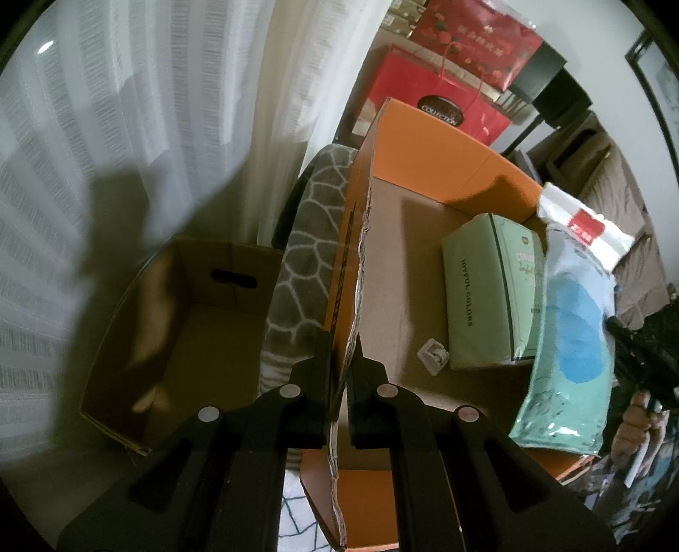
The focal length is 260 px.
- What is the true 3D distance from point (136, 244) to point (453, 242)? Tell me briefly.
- The 3D distance between point (136, 244) and point (453, 242) comes to 36.7 cm.
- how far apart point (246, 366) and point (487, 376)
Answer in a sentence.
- Point (487, 376) lies at a distance from point (246, 366) of about 38.6 cm.
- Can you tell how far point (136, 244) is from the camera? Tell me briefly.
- By my estimate, point (136, 244) is 25.8 cm from the camera.
